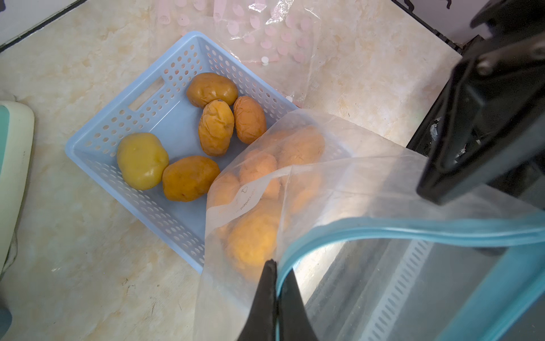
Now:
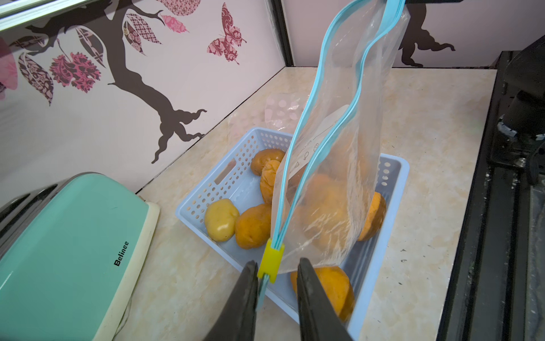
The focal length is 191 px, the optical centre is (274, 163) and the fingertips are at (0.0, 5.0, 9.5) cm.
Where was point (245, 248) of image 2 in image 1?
[175, 201]
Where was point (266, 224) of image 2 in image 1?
[203, 185]
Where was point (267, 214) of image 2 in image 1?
[206, 175]
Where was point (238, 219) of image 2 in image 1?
[167, 171]
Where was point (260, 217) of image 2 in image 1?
[196, 177]
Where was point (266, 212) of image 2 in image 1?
[205, 171]
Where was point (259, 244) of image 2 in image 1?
[191, 200]
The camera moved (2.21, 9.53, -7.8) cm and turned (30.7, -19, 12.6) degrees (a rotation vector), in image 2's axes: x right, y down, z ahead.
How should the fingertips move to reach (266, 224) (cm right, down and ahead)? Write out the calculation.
Same point in image 1: (203, 185)
Lens distortion: small
With the camera's turn undone = (203, 185) rotated by (-30.7, 19, -12.6) degrees = (282, 314)
Disparity in y = 314 - 224 = 90 px
Pixels from centre = 314 - 163 = 151 px
Depth = (focal length * move down - pixels from centre * move ahead) / disparity = (191 * 9.53 - 151 * (-7.8)) / 90 = (1820.23 - (-1177.8)) / 90 = 2998.03 / 90 = 33.3 cm
Right of the camera ≈ -1.5 cm
Down from the camera ≈ 9.9 cm
Offset = (right, down, depth) - fingertips = (-1.5, 9.9, 33.3) - (0.0, 5.0, 9.5) = (-1.5, 4.9, 23.8) cm
Between the fingers? no
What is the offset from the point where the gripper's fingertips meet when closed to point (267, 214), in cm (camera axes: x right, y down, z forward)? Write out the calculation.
Same point in image 1: (206, 175)
Lens distortion: small
With the camera's turn undone = (206, 175) rotated by (-30.7, 19, -12.6) degrees = (283, 299)
Disparity in y = 299 - 214 = 85 px
Pixels from centre = 299 - 163 = 136 px
Depth = (focal length * move down - pixels from centre * move ahead) / disparity = (191 * 9.53 - 136 * (-7.8)) / 85 = (1820.23 - (-1060.8)) / 85 = 2881.03 / 85 = 33.9 cm
Right of the camera ≈ -1.2 cm
Down from the camera ≈ 8.5 cm
Offset = (right, down, depth) - fingertips = (-1.2, 8.5, 33.9) - (0.0, 5.0, 9.5) = (-1.2, 3.5, 24.4) cm
Between the fingers? no
